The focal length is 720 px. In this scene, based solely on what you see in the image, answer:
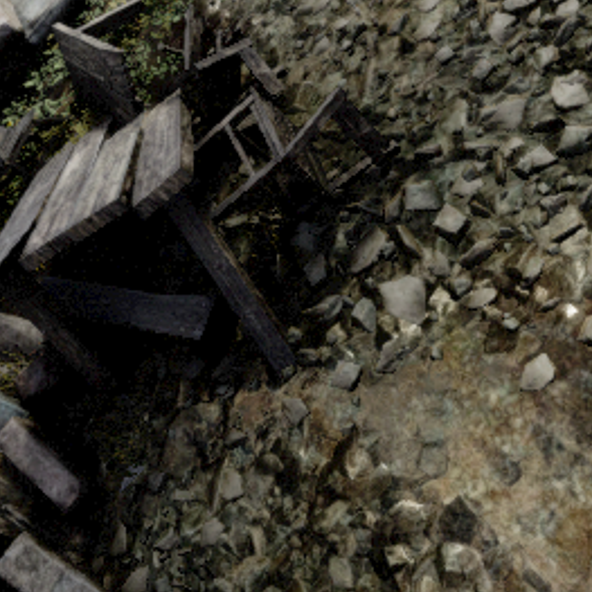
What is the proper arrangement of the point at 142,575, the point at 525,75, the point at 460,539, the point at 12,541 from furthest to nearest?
the point at 12,541 → the point at 142,575 → the point at 525,75 → the point at 460,539

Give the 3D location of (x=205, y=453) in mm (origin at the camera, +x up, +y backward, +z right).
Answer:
(-854, -4114, -496)

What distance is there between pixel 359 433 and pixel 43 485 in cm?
212

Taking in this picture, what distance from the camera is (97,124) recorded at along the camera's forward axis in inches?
243

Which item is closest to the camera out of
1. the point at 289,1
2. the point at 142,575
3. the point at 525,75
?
the point at 525,75

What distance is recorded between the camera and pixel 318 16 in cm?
507

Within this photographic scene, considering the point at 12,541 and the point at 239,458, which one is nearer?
the point at 239,458

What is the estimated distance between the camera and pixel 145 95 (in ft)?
19.9

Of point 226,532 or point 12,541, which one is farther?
point 12,541

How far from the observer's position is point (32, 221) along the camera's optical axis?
14.7 ft

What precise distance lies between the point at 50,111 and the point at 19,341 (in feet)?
8.29

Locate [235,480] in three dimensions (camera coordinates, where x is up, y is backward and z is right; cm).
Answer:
(-94, -389, -31)

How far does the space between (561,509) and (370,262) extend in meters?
1.55

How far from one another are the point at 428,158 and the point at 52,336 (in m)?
2.48

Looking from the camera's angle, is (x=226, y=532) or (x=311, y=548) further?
(x=226, y=532)

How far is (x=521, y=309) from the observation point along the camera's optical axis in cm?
329

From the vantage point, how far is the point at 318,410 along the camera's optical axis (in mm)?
3762

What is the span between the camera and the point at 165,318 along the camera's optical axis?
14.4 ft

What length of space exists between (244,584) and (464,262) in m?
1.89

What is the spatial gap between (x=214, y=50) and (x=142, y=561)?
347cm

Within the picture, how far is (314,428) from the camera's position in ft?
12.3

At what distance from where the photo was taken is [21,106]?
7344 millimetres

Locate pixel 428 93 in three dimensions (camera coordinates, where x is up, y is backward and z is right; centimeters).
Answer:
(120, -413, 78)
